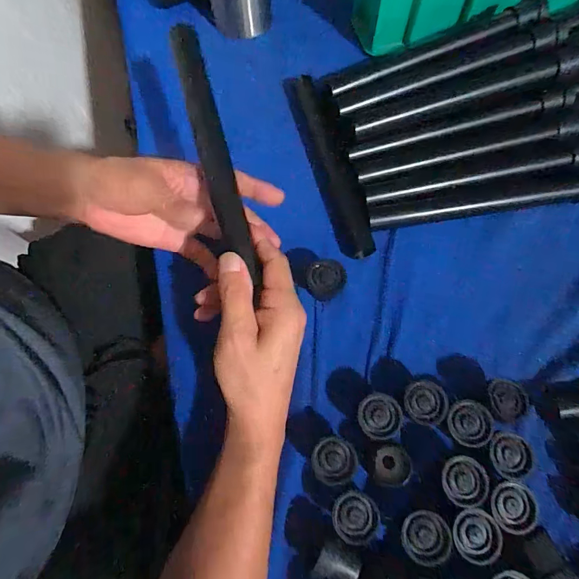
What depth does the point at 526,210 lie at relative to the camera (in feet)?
1.221

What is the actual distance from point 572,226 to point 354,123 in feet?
0.780

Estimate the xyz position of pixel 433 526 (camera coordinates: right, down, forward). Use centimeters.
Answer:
(10.6, 17.5, 27.7)

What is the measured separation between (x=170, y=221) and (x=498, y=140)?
34.4 cm

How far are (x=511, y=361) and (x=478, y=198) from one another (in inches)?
6.30

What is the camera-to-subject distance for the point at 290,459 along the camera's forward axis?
1.058 ft

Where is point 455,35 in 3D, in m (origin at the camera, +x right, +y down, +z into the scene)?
(0.180, -0.274, 0.406)

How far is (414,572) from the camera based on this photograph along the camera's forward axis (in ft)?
0.883

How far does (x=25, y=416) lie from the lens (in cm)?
29.9

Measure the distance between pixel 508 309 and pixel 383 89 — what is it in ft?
0.833

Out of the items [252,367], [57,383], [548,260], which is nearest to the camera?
[252,367]

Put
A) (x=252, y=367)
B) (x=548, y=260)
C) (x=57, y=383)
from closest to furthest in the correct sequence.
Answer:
1. (x=252, y=367)
2. (x=57, y=383)
3. (x=548, y=260)

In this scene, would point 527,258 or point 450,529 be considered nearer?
point 450,529

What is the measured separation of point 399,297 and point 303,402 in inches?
5.30

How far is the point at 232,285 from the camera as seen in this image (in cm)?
26.6

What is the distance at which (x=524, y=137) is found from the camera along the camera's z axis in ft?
1.282

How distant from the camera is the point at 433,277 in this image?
0.369 metres

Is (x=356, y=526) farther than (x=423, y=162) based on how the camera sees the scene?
No

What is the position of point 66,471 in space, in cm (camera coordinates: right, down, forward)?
(-17.6, 14.4, 29.7)

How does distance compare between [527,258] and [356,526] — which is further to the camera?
[527,258]

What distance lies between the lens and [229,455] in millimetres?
266

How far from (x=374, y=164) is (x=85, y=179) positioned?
0.887 feet

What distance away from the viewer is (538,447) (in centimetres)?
28.9
